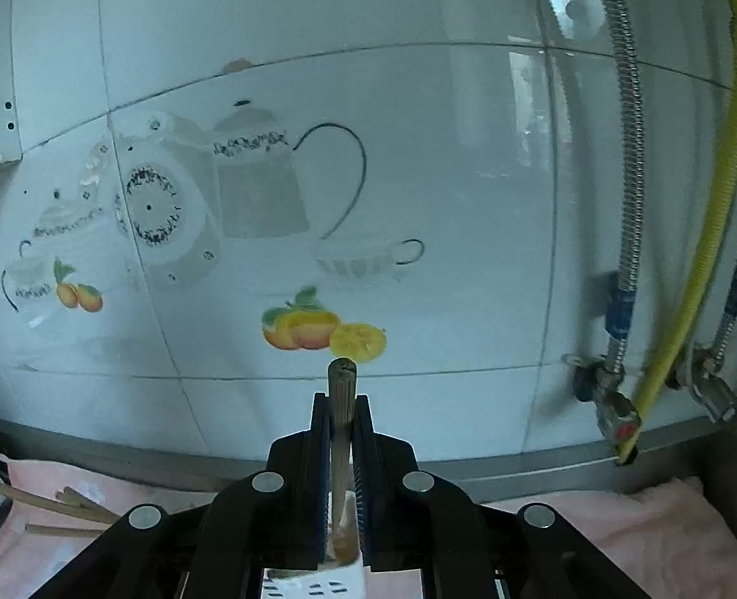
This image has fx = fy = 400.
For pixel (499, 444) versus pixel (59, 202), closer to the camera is pixel (59, 202).
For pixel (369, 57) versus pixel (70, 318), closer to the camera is pixel (369, 57).
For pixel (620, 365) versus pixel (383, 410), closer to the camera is pixel (620, 365).
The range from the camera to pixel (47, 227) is 282 mm.
